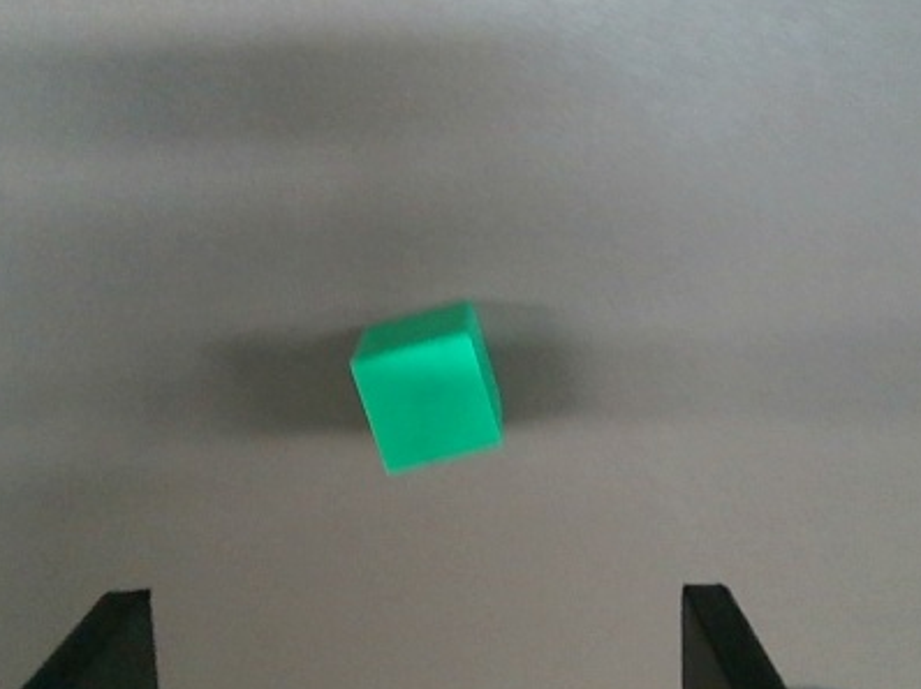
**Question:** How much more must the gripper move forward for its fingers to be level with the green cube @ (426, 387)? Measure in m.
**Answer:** 0.091 m

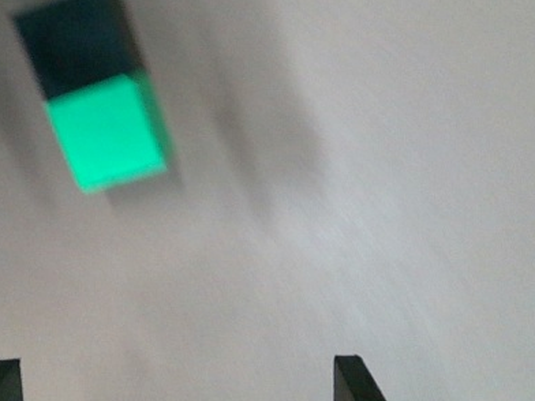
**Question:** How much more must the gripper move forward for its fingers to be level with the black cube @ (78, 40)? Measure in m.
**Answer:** 0.040 m

